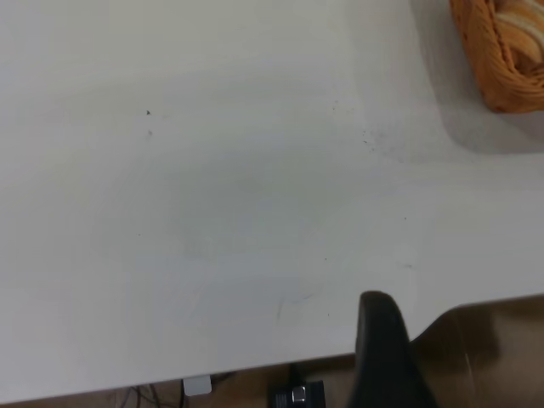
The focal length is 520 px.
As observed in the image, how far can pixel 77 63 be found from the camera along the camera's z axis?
19.17 inches

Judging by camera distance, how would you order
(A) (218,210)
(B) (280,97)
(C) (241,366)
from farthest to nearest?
(B) (280,97) → (A) (218,210) → (C) (241,366)

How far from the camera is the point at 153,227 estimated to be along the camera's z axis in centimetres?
43.8

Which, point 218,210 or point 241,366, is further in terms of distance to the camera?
point 218,210

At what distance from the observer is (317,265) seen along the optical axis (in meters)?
0.426

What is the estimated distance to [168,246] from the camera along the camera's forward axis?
43.3cm

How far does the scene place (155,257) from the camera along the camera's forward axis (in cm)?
43.0

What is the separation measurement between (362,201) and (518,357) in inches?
37.32

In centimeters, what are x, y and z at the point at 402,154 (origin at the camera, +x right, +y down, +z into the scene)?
(10.9, -4.9, 45.6)

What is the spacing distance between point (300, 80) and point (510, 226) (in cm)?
22.2

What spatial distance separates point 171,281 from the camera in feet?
1.390

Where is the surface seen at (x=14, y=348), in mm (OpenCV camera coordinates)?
(-205, 108, 410)

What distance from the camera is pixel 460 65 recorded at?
18.99 inches

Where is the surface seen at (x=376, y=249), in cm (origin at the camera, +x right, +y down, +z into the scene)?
(8.2, 3.2, 43.0)

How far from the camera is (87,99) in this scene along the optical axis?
0.475 metres

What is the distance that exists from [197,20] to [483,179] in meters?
0.300

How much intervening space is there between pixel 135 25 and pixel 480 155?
339 mm

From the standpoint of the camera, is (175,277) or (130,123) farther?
(130,123)

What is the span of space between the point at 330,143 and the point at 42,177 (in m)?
0.251

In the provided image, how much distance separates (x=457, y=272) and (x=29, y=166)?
1.224 feet

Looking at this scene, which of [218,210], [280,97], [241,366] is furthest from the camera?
[280,97]

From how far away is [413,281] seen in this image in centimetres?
42.2
